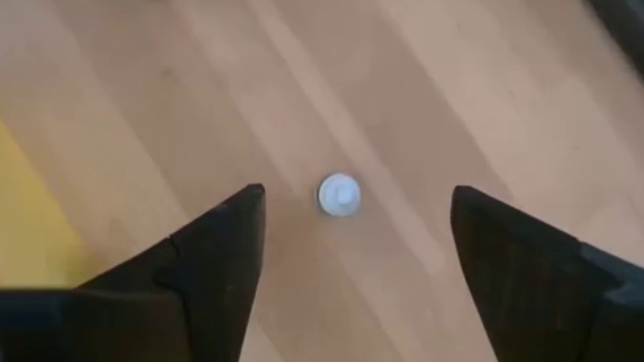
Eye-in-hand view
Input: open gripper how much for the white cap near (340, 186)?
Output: 2.0 centimetres
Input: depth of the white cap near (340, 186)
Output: 20.5 centimetres
